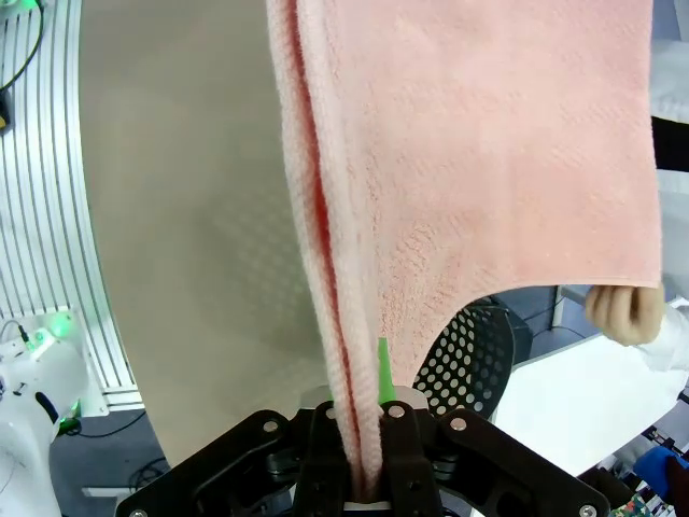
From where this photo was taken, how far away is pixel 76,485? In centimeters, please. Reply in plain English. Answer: Relative to the camera, pixel 76,485 sits at a depth of 149.0 cm.
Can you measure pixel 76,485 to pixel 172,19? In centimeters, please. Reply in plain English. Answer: From pixel 76,485 to pixel 172,19 it is 223.9 cm.
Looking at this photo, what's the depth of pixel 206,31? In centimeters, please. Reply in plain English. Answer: From the lens, pixel 206,31 is about 43.7 cm away.
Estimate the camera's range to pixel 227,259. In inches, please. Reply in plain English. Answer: Relative to the camera, pixel 227,259 sits at a depth of 21.0 in.
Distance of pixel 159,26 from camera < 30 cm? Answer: no
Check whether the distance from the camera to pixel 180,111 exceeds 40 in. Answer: no
